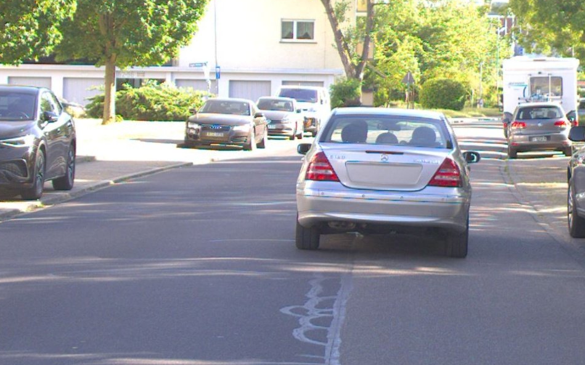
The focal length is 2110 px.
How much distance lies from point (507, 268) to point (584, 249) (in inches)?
117

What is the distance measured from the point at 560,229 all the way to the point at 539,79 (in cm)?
3864

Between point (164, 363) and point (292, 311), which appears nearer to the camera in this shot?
point (164, 363)

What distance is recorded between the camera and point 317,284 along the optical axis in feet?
55.8

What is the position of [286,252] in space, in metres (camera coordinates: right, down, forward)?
(-0.05, 0.66, 20.05)

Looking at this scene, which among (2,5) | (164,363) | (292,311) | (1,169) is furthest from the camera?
(2,5)

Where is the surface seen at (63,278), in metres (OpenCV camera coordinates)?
(-1.86, 0.78, 17.28)

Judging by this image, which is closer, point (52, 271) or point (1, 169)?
point (52, 271)

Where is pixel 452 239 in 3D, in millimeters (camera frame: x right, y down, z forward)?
(1506, 536, 19848)

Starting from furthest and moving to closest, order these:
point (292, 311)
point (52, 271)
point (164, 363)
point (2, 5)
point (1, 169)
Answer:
point (2, 5) → point (1, 169) → point (52, 271) → point (292, 311) → point (164, 363)

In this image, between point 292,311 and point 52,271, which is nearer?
point 292,311

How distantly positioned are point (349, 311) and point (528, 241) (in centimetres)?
816

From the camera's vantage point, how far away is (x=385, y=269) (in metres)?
18.6

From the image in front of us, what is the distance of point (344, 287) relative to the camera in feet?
55.6

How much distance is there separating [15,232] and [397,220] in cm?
549

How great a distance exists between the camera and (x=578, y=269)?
64.3 ft

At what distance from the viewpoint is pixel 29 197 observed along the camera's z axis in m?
29.3

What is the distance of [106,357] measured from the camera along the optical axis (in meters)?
12.0

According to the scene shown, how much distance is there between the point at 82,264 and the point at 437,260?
11.1 ft

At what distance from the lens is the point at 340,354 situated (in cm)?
1268

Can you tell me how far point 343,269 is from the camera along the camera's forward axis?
60.5 feet

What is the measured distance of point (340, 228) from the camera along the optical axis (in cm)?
2010

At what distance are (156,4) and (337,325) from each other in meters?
58.3
